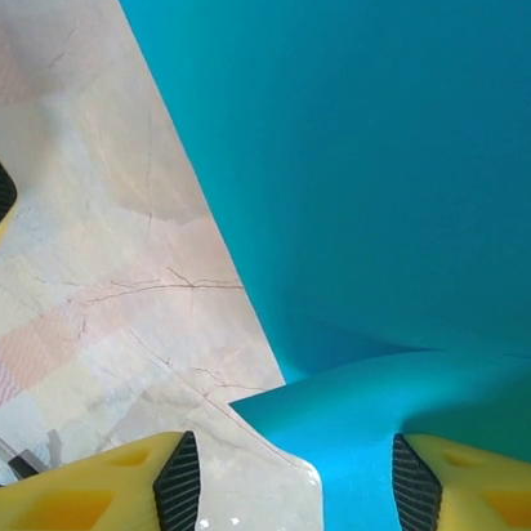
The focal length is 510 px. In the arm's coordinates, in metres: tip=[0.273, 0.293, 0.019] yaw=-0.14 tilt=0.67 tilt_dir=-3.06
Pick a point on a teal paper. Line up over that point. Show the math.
Teal paper: pixel (449, 151)
Spot straight below the gripper: (321, 430)
Offset right in the image ≈ 0.015 m
Offset up in the image ≈ 0.059 m
Image right, in the arm's axes = (cos(yaw), sin(yaw)) = (cos(-0.14), sin(-0.14)) = (0.990, -0.140)
Image up, in the arm's axes = (-sin(yaw), cos(yaw)) = (0.140, 0.990)
Move = offset right × image right + offset up × image up = 0.015 × (0.990, -0.140) + 0.059 × (0.140, 0.990) = (0.023, 0.056) m
New position = tip + move = (0.273, 0.293) + (0.023, 0.056) = (0.296, 0.349) m
Length of the move = √(0.023² + 0.056²) = 0.061 m
Lined up already (within 0.02 m)? 0.061 ≥ 0.02, so no
